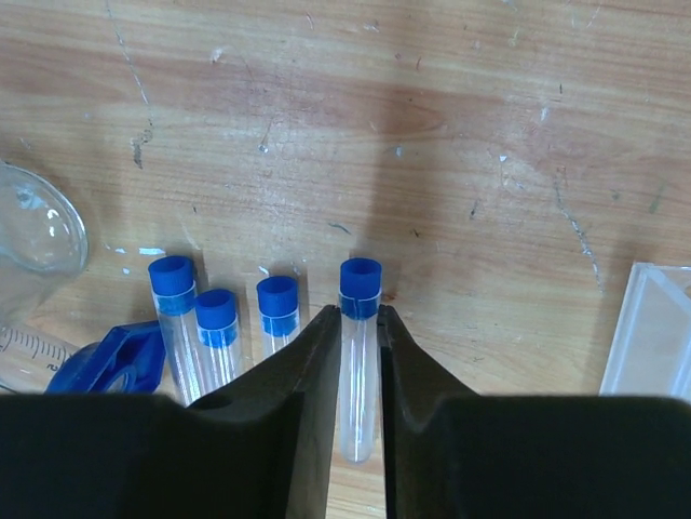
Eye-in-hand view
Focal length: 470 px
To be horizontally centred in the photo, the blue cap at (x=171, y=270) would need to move right.
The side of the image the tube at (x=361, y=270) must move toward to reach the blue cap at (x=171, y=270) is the left.
